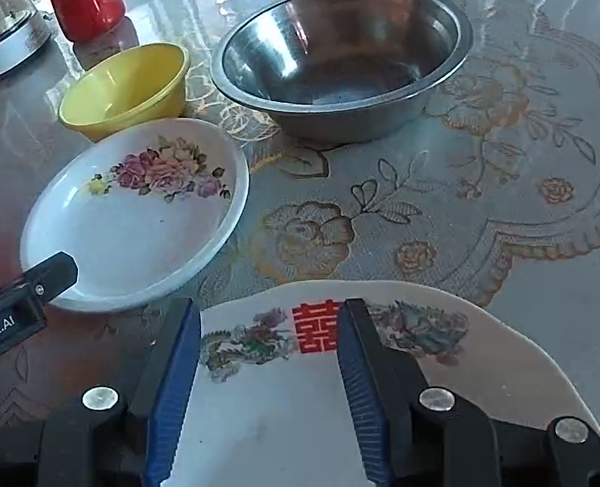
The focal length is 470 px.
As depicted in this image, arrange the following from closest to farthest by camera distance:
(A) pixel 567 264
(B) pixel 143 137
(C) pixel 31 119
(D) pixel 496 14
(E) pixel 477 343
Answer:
1. (E) pixel 477 343
2. (A) pixel 567 264
3. (B) pixel 143 137
4. (D) pixel 496 14
5. (C) pixel 31 119

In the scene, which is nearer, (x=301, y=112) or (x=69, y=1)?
(x=301, y=112)

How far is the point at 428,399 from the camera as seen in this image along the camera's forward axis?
7.9cm

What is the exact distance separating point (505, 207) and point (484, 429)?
190mm

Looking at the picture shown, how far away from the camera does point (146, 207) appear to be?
0.931ft

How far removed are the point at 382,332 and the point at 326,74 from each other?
22.2 centimetres

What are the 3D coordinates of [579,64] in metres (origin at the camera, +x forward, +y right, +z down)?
(0.292, 0.220, -0.130)

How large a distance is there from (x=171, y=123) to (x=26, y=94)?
0.293m

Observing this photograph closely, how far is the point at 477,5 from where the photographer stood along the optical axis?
37.0 cm

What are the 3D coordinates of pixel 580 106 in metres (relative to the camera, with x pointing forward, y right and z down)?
(0.266, 0.195, -0.087)

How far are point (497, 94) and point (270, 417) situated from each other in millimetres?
254

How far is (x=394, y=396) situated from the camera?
0.264ft

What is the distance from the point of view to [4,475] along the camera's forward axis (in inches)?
2.40

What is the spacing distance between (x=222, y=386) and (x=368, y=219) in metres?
0.123

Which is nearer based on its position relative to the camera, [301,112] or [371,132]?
[301,112]

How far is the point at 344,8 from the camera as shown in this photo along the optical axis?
1.027 ft

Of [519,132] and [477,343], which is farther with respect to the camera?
[519,132]

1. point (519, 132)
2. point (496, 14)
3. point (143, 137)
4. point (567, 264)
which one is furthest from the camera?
point (496, 14)

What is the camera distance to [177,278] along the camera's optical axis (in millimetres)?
216

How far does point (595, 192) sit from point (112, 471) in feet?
0.860

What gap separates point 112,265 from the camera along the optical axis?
262 mm

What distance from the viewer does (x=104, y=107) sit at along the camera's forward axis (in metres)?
0.361

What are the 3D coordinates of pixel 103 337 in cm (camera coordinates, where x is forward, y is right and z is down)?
(23.5, -10.6, 5.4)
